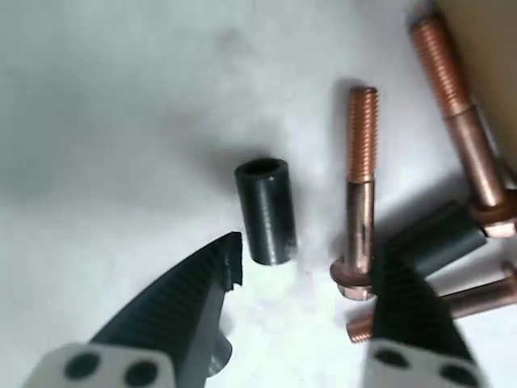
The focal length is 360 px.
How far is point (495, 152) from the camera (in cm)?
11.7
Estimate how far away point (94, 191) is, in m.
0.131
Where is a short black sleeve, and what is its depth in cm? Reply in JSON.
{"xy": [265, 212], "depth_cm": 11.9}
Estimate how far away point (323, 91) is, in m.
0.115
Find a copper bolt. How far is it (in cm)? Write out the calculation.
Position in the image: (361, 186)
Edge pixels: (350, 299), (356, 86)
Span in pixels = √((356 − 350)² + (299 − 86)²) = 213 px
True span ≈ 7.5 cm
Distance from the camera = focal length × true span ÷ span in pixels = 360 × 7.5 ÷ 213 = 12.7 cm
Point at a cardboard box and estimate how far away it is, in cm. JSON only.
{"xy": [493, 48], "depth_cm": 9.7}
